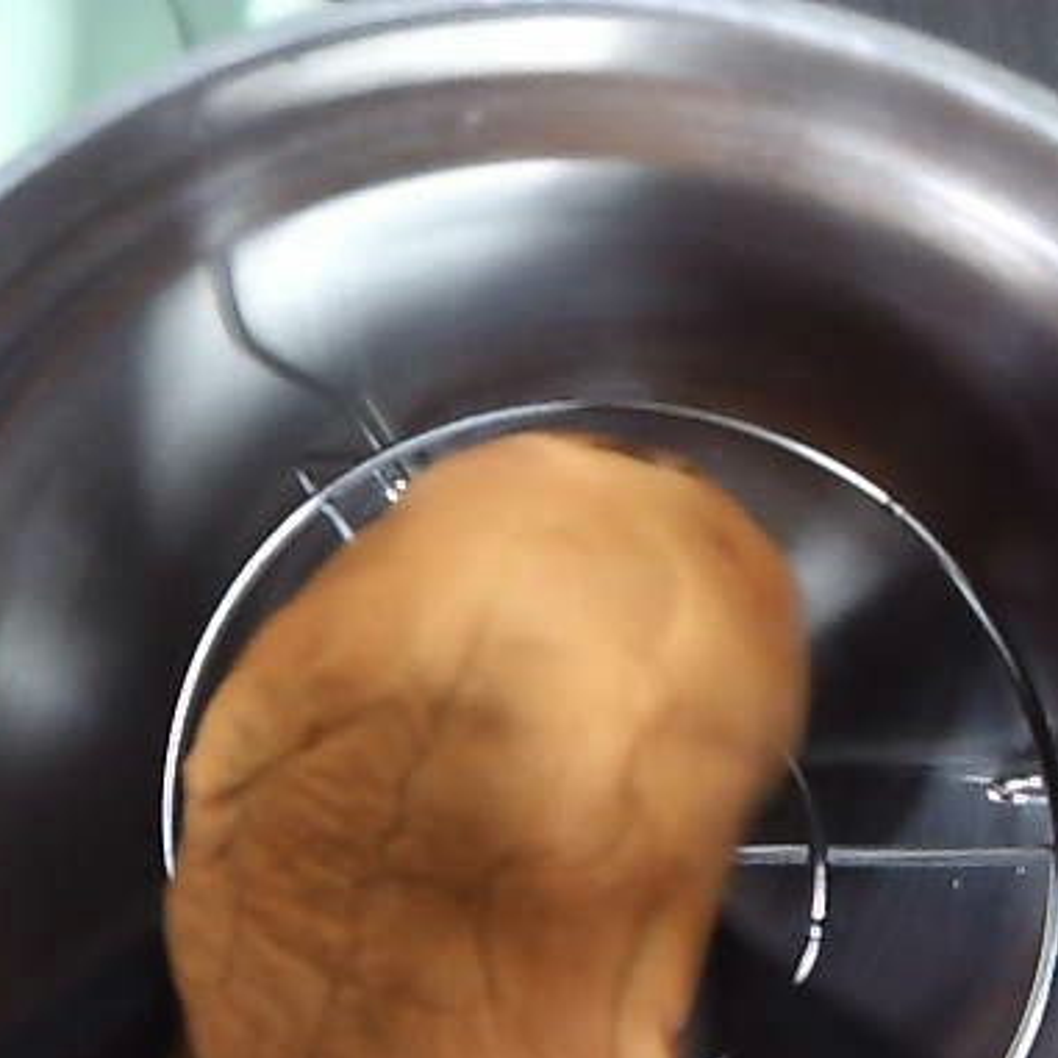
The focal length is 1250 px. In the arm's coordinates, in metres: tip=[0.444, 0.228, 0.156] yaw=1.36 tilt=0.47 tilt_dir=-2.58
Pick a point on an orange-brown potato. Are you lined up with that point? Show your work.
Orange-brown potato: pixel (467, 892)
Spot straight below the gripper: (443, 963)
Gap right in the picture ≈ 0.010 m
Gap up in the picture ≈ 0.012 m
Picture right, in the arm's axes = (cos(yaw), sin(yaw)) = (cos(1.36), sin(1.36)) = (0.209, 0.978)
Picture up, in the arm's axes = (-sin(yaw), cos(yaw)) = (-0.978, 0.209)
Move = gap right × picture right + gap up × picture up = 0.010 × (0.209, 0.978) + 0.012 × (-0.978, 0.209) = (-0.010, 0.012) m
Goal = tip + move = (0.444, 0.228) + (-0.010, 0.012) = (0.434, 0.240) m
Length of the move = √((-0.010)² + 0.012²) = 0.016 m
Lined up (within 0.02 m)? 0.016 < 0.02, so yes
